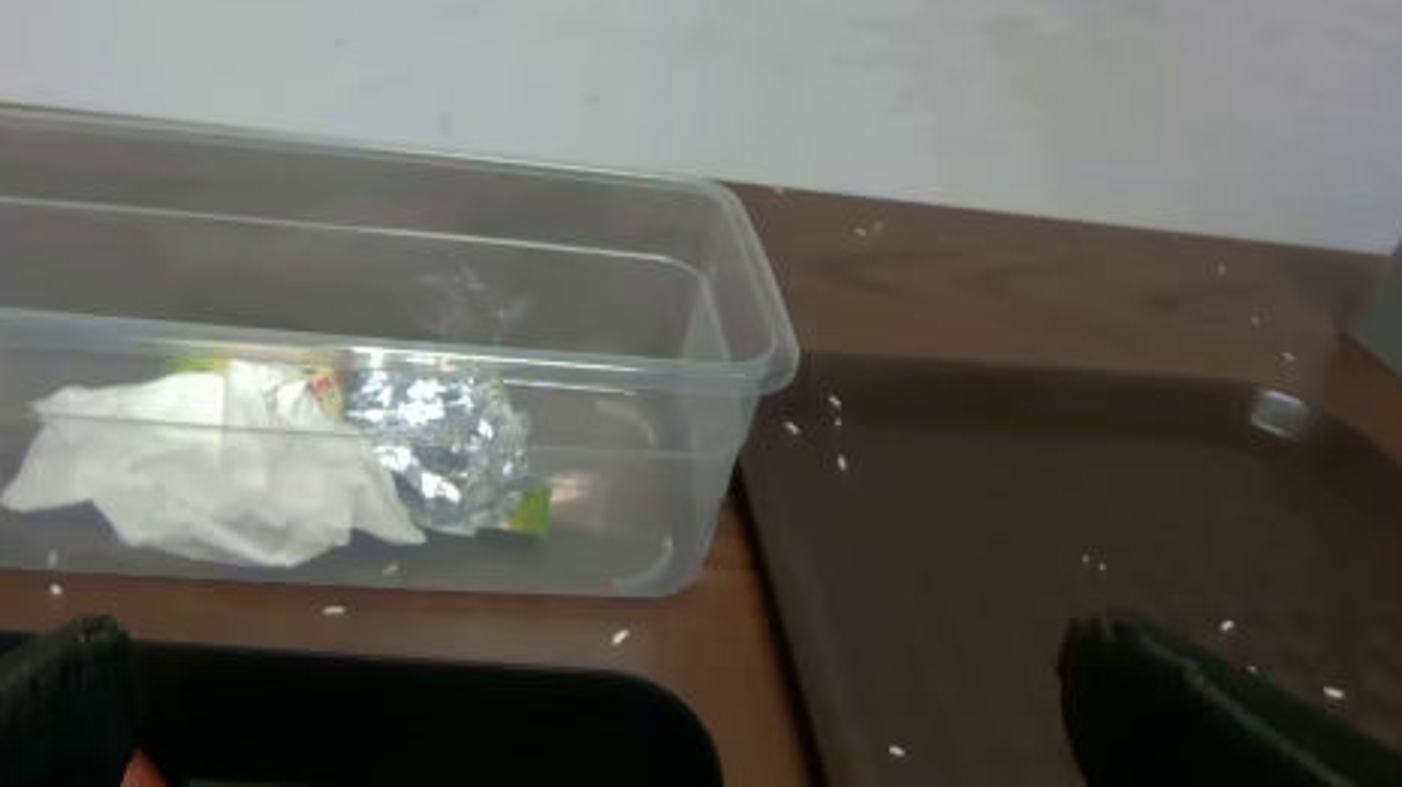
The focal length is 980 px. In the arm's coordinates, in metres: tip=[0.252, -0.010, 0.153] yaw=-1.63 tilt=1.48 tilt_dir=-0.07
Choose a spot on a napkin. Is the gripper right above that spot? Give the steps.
Napkin: pixel (212, 465)
Spot straight below the gripper: below the image
Offset right in the image ≈ -0.095 m
Offset up in the image ≈ 0.151 m
Image right, in the arm's axes = (cos(yaw), sin(yaw)) = (cos(-1.63), sin(-1.63)) = (-0.059, -0.998)
Image up, in the arm's axes = (-sin(yaw), cos(yaw)) = (0.998, -0.059)
Move = offset right × image right + offset up × image up = -0.095 × (-0.059, -0.998) + 0.151 × (0.998, -0.059) = (0.156, 0.086) m
Target = tip + move = (0.252, -0.010) + (0.156, 0.086) = (0.408, 0.076) m
Distance to move = √(0.156² + 0.086²) = 0.178 m
Lined up (within 0.02 m)? 0.178 ≥ 0.02, so no
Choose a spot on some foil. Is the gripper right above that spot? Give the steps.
Foil: pixel (435, 438)
Spot straight below the gripper: below the image
Offset right in the image ≈ -0.033 m
Offset up in the image ≈ 0.152 m
Image right, in the arm's axes = (cos(yaw), sin(yaw)) = (cos(-1.63), sin(-1.63)) = (-0.059, -0.998)
Image up, in the arm's axes = (-sin(yaw), cos(yaw)) = (0.998, -0.059)
Move = offset right × image right + offset up × image up = -0.033 × (-0.059, -0.998) + 0.152 × (0.998, -0.059) = (0.154, 0.024) m
Target = tip + move = (0.252, -0.010) + (0.154, 0.024) = (0.406, 0.014) m
Distance to move = √(0.154² + 0.024²) = 0.156 m
Lined up (within 0.02 m)? 0.156 ≥ 0.02, so no
